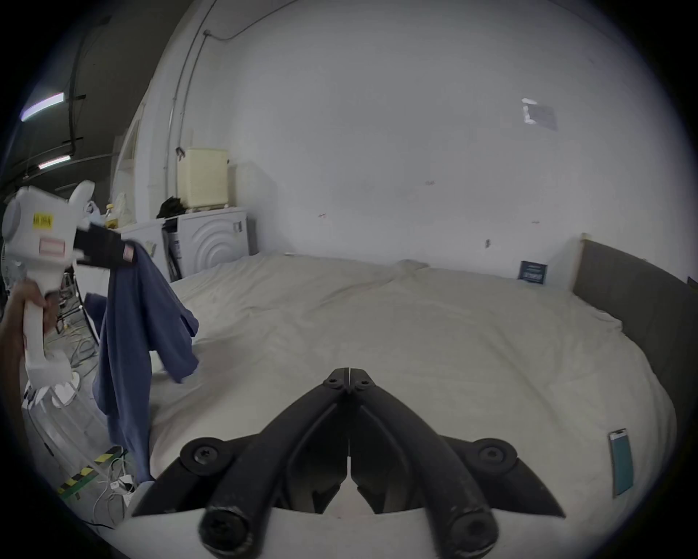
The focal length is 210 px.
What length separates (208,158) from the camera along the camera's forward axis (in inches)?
44.39

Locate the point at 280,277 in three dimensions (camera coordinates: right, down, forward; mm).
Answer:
(-298, -9, 869)

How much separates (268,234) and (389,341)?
1.352 metres

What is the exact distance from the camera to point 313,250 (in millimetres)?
1370

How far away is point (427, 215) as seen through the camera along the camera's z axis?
3.326ft

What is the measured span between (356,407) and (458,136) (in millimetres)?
1213

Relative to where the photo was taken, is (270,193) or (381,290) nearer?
(381,290)

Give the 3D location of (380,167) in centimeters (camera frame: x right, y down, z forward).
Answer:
(17.3, -62.1, 103.1)

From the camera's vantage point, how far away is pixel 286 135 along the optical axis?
1182 mm

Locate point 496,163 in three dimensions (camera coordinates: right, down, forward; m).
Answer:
(0.751, -0.595, 0.769)

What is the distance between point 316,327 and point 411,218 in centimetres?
81.9

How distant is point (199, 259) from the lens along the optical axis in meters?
1.058

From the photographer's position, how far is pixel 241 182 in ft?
4.835

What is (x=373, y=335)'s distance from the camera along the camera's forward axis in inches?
19.33

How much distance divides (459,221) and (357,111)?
33.98 inches

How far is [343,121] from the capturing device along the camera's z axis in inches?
39.85

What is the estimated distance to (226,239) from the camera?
1234mm

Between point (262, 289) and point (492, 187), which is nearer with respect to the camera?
point (262, 289)

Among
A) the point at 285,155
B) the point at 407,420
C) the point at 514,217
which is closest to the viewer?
the point at 407,420

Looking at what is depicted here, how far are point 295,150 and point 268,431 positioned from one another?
1506mm

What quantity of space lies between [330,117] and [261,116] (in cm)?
66.6

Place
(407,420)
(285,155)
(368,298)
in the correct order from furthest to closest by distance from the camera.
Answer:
(285,155) > (368,298) > (407,420)

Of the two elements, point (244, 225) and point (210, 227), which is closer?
point (210, 227)
